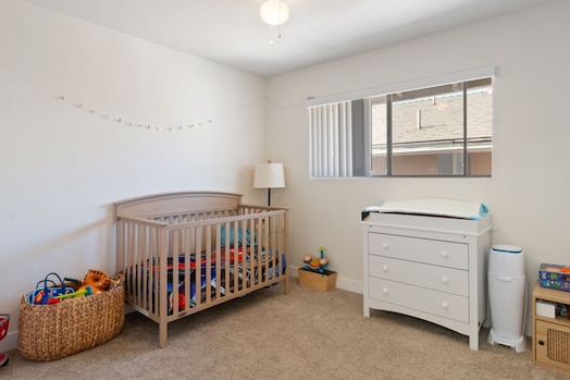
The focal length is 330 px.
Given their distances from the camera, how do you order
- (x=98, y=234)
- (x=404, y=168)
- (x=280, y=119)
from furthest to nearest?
(x=280, y=119) → (x=404, y=168) → (x=98, y=234)

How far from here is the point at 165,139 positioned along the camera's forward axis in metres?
2.97

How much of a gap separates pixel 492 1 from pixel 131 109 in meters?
2.79

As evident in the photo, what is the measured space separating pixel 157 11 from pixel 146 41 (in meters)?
0.60

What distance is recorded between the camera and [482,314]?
91.7 inches

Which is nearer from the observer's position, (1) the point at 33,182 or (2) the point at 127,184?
(1) the point at 33,182

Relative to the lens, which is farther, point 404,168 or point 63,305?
point 404,168

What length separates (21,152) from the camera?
2.14 meters

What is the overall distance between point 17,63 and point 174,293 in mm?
1858

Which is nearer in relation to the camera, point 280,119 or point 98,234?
point 98,234

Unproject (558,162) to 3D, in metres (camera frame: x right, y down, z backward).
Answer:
(1.84, -0.19, -2.24)

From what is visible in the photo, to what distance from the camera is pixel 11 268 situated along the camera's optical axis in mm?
2131

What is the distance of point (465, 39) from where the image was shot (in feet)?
8.42

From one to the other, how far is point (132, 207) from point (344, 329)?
1929 mm

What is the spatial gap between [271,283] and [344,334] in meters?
0.86

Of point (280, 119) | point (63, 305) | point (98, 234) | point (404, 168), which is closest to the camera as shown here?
point (63, 305)

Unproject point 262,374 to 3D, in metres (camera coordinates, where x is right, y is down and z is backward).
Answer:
(-0.13, 1.04, -1.89)

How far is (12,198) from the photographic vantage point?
2117 mm

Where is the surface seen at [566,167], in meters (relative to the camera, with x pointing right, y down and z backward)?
(1.86, -0.15, -2.22)

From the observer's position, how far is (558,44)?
2214mm

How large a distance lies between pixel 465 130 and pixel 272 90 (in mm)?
2125

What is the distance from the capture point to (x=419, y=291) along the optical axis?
2.40 metres

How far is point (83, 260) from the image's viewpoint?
8.07ft
